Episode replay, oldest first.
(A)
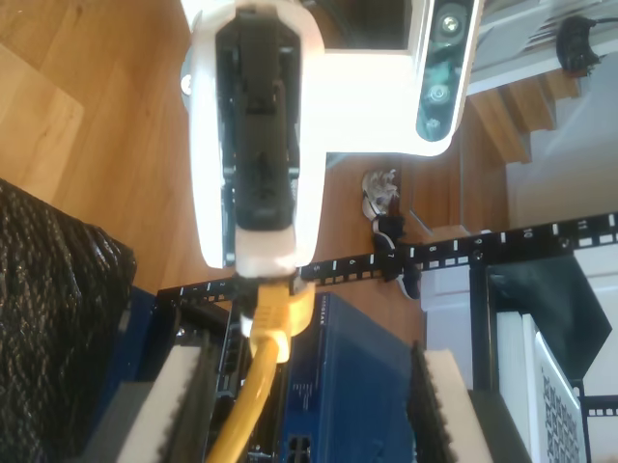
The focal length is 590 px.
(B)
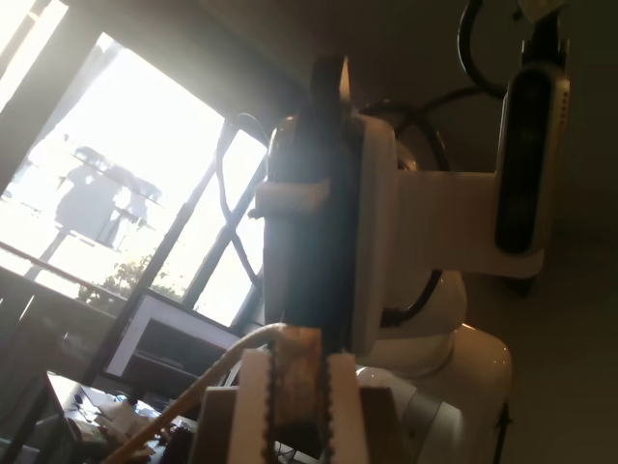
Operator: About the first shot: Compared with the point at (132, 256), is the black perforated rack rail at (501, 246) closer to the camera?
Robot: yes
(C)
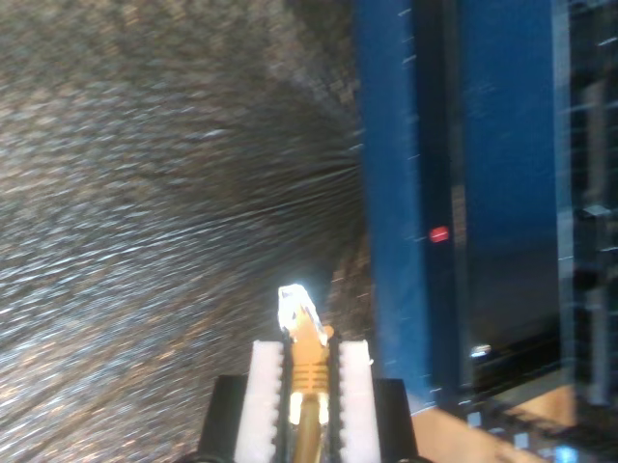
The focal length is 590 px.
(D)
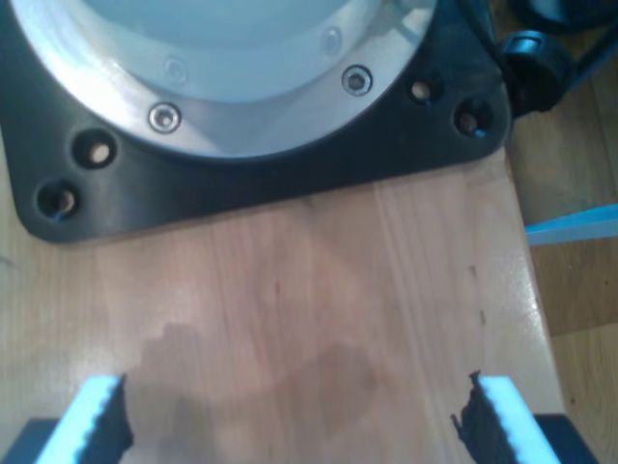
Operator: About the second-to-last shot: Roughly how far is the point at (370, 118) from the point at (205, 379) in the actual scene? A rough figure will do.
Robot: 0.2 metres
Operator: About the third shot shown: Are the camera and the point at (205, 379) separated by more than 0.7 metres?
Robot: no
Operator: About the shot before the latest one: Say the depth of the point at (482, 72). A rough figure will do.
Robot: 0.5 metres
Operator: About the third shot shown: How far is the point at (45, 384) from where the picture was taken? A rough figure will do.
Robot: 0.3 metres
